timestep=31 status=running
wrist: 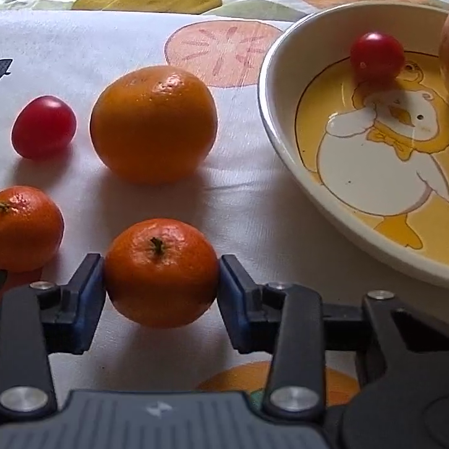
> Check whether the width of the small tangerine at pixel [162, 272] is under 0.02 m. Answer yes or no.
No.
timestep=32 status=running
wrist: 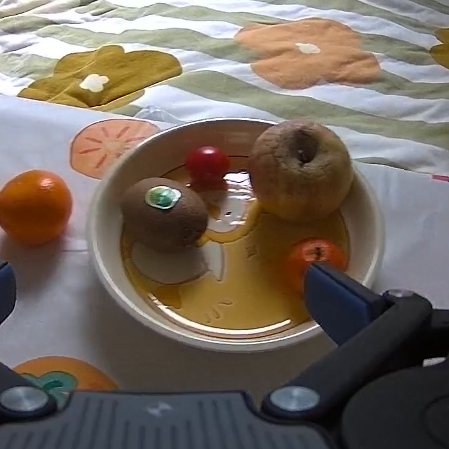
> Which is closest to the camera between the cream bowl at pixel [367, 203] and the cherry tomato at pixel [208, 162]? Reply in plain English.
For the cream bowl at pixel [367, 203] versus the cherry tomato at pixel [208, 162], closer to the camera is the cream bowl.
